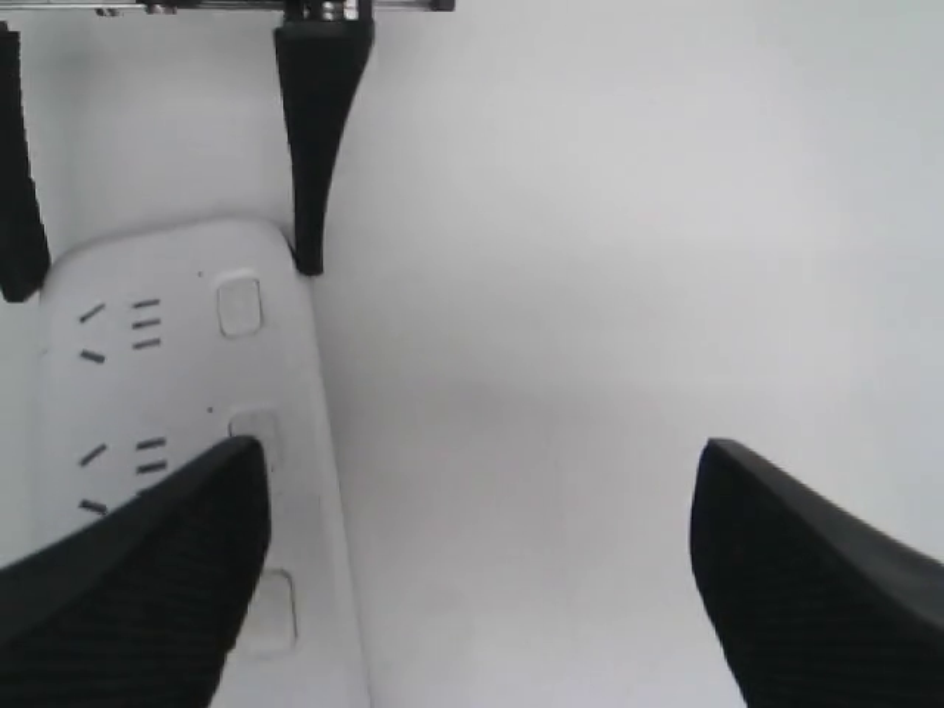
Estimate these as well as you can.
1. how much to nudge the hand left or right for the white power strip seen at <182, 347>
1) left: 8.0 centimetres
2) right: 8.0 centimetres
1
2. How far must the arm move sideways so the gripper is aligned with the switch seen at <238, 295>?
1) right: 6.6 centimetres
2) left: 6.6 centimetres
2
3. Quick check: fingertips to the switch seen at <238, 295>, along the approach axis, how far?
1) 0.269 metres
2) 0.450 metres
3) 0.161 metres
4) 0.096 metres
4
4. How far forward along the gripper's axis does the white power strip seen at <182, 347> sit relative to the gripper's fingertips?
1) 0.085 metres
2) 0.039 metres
1
